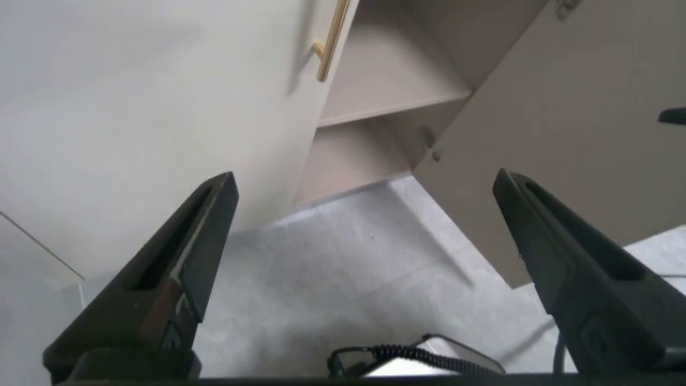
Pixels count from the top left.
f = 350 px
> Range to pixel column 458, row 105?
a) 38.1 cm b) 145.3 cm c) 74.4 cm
c
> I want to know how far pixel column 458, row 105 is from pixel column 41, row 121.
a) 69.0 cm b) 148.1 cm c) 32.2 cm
a
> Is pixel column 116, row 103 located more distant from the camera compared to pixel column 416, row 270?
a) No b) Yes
a
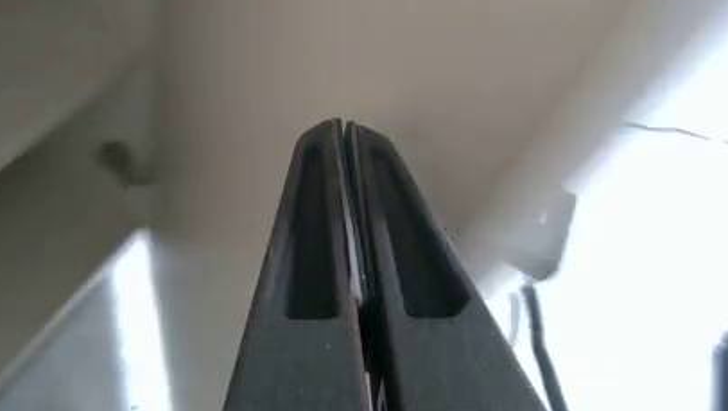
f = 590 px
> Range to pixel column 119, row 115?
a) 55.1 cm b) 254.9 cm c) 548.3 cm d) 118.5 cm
a
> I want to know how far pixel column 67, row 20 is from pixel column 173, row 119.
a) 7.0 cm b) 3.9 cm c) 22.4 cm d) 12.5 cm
d
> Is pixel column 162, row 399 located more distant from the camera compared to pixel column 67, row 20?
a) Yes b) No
a
